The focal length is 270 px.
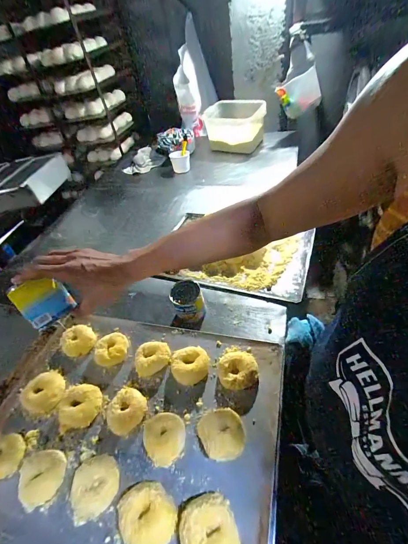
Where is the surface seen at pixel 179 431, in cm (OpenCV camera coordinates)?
(-3.6, 23.1, 39.1)

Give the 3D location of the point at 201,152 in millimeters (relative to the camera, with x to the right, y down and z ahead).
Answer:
(-12, -598, 1357)

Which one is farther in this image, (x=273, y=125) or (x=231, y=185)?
(x=273, y=125)

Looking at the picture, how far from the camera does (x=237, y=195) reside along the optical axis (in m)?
1.172

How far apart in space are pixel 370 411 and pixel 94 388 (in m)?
0.402

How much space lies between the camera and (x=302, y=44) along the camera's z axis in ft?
3.638

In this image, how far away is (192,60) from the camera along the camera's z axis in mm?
1241

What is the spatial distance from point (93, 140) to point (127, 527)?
5.952 feet

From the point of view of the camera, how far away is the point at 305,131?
133.0 cm

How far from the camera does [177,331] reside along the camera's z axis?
521 millimetres

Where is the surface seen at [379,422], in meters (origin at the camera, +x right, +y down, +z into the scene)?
(0.135, 0.115, 0.208)

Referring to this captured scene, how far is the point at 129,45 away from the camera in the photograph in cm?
126.8

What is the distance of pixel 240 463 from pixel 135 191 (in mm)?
1024

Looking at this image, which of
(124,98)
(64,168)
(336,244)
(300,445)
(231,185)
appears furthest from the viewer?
(124,98)

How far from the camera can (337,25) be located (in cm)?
114.0

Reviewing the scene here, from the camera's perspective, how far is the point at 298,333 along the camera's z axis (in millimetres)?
484

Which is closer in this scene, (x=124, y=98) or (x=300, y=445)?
(x=300, y=445)

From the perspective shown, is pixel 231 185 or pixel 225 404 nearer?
pixel 225 404

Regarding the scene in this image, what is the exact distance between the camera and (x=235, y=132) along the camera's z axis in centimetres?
127.4

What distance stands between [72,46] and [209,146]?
0.853 meters

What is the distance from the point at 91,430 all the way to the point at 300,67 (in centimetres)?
144.7

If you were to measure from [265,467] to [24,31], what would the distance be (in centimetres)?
190.4

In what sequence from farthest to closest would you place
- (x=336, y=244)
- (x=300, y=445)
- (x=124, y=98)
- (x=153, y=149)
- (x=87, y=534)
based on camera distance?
(x=124, y=98) → (x=153, y=149) → (x=336, y=244) → (x=300, y=445) → (x=87, y=534)
